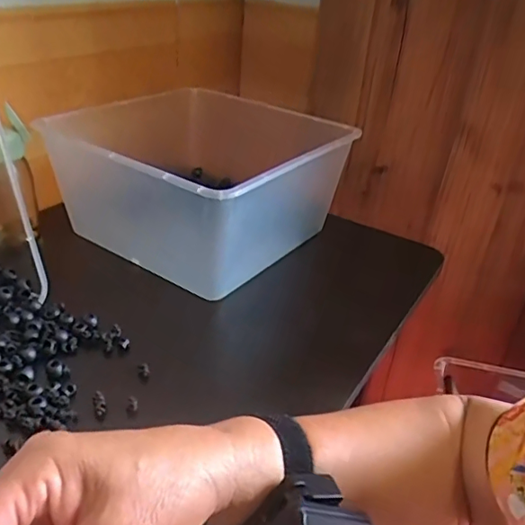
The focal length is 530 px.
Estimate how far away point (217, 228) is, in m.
0.611
